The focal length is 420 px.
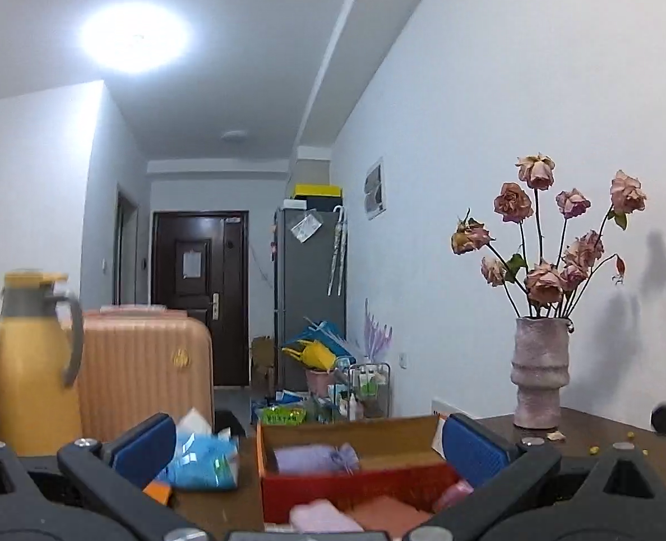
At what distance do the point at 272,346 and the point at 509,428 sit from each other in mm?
3734

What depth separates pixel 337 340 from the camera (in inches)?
110.33

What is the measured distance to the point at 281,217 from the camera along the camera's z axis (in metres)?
3.331

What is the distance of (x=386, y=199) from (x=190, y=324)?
6.408 ft

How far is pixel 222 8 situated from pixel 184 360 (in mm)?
2267

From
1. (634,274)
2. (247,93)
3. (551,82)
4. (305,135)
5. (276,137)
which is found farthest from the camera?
(276,137)

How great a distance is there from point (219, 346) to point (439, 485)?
4.585m

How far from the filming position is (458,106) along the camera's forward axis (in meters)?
1.574

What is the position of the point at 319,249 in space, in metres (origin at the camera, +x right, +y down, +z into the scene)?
(-0.109, -0.171, 3.357)

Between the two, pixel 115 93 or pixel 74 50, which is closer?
pixel 74 50

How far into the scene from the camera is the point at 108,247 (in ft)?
10.307

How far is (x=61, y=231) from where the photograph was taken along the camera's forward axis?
8.082 feet

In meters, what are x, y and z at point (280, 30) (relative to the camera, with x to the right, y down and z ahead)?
(-0.313, -1.547, 2.355)

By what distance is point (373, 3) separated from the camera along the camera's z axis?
189.6 cm

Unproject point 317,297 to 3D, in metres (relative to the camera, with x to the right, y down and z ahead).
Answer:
(-0.122, 0.217, 3.323)

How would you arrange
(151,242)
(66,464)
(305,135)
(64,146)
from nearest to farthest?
(66,464) < (64,146) < (305,135) < (151,242)

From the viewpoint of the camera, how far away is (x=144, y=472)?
10.3cm

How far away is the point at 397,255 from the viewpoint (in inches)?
90.64

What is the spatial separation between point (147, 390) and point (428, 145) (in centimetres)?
166.3

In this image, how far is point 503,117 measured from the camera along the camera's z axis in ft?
4.158

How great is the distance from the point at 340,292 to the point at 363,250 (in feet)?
1.889

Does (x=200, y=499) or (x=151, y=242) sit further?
(x=151, y=242)

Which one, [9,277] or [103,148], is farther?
[103,148]
